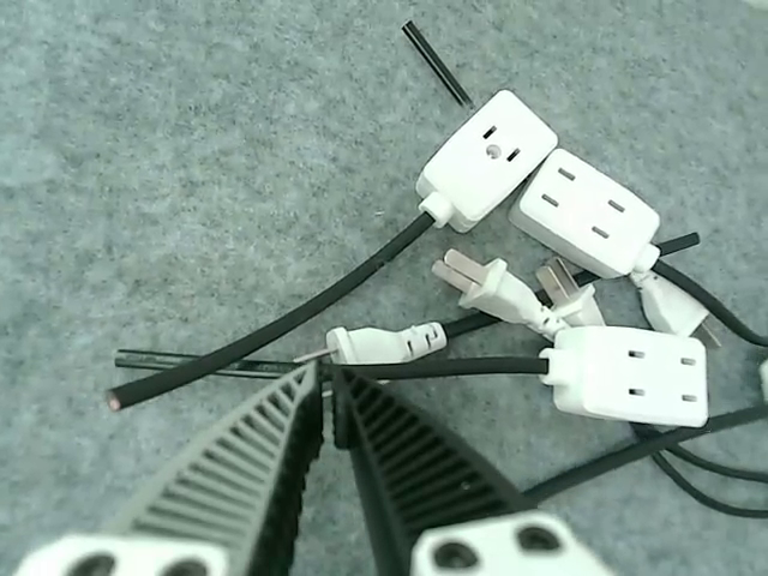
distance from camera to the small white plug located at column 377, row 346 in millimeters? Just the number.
174

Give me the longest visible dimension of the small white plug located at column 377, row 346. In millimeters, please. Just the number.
41

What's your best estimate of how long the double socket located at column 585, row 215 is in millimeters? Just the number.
57

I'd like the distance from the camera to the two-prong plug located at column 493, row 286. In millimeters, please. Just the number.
180

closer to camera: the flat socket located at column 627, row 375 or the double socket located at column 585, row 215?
flat socket

